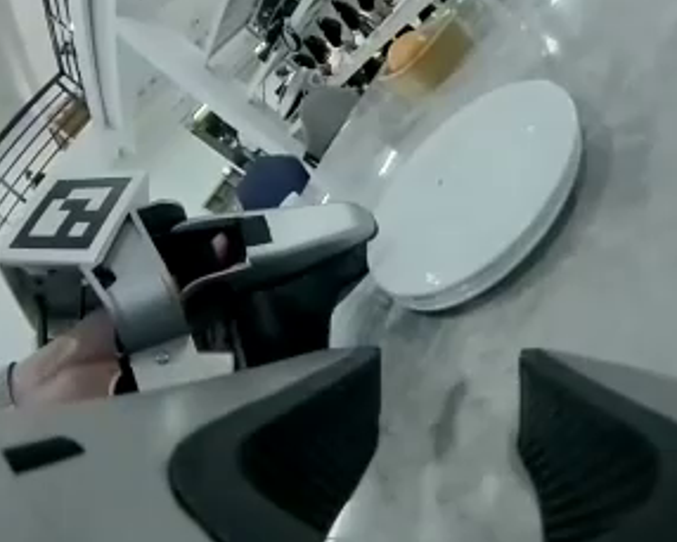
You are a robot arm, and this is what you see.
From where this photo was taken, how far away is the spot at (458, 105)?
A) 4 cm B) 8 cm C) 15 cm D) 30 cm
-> D
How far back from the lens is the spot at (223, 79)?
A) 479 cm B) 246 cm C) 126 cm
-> B
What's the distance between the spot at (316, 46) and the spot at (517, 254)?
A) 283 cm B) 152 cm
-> A
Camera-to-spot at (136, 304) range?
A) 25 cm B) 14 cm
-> B
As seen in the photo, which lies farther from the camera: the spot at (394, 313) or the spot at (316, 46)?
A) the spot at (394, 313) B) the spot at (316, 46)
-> B
